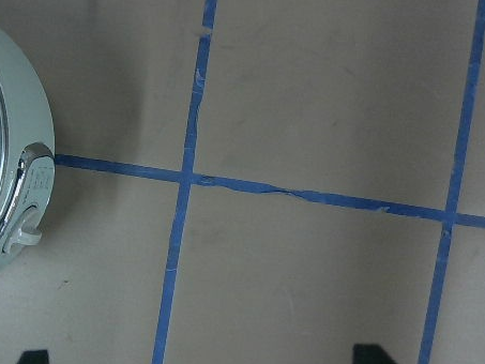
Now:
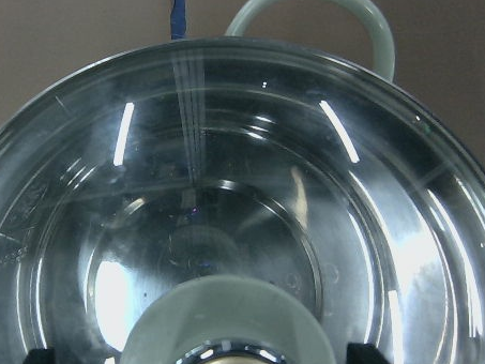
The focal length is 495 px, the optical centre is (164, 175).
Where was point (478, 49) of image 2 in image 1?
[149, 18]
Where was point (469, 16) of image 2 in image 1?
out of view
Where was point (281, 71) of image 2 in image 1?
out of view
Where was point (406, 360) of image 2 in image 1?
out of view
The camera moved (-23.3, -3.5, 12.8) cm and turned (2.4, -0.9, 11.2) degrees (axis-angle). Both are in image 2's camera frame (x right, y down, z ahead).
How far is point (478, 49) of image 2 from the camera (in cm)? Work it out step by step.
In image 1: (149, 18)
Lens distortion: small
Without the rotation = (149, 18) rotated by (-2.4, 0.9, -11.2) degrees = (129, 46)
Shift in x = 129 - 478 = -349 px
Pixels from centre = 129 - 164 = -35 px
Depth = (focal length * move right - pixels from centre * move ahead) / shift = (495 * (-23.3) - (-35) * 12.8) / (-349) = (-11533.5 - (-448)) / (-349) = -11085.5 / (-349) = 31.8 cm
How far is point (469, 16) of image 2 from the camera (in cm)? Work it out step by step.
In image 1: out of view, so can't triangulate
Estimated depth: about 31.7 cm
